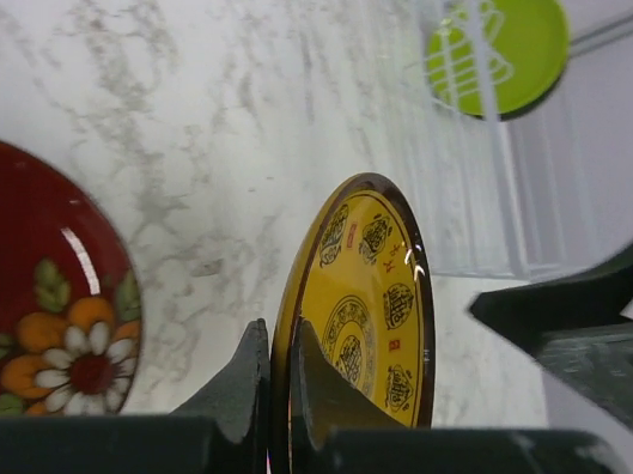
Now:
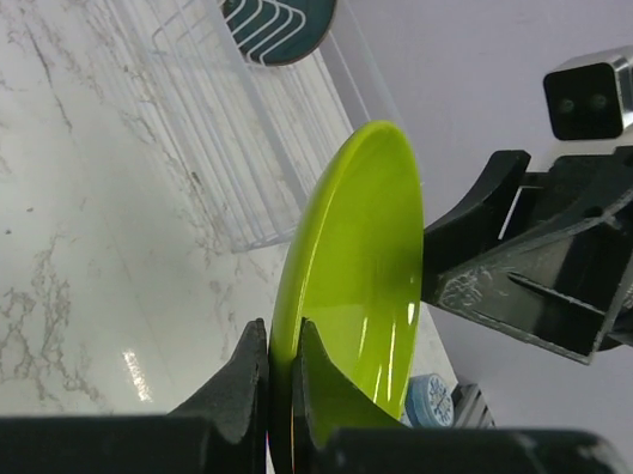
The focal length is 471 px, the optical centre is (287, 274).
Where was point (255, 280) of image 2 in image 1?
hidden
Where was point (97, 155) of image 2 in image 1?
[324, 149]
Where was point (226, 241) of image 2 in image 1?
hidden
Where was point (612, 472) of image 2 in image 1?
on the gripper
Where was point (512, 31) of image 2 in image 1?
out of view
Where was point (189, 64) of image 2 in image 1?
[405, 94]
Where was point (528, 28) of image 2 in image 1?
out of view
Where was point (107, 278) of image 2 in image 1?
hidden
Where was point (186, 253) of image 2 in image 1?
hidden
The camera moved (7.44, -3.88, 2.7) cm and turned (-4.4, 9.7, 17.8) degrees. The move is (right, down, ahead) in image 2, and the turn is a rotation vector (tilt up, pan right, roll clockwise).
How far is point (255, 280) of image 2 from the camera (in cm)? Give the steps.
Same point in image 1: hidden, so can't triangulate
Depth ≈ 45.9 cm
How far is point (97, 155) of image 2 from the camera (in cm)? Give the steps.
Same point in image 1: (324, 149)
Lens distortion: small
With the camera's turn undone = (324, 149) rotated by (4.4, -9.7, -17.8) degrees = (198, 116)
Disparity in x = 198 − 97 = 101 px
Pixels from centre = 198 − 287 = -89 px
Depth = (focal length × move right − pixels from centre × move ahead) ÷ disparity = (471 × 7.44 − (-89) × 2.7) ÷ 101 = (3504.24 − (-240.3)) ÷ 101 = 3744.54 ÷ 101 = 37.1 cm
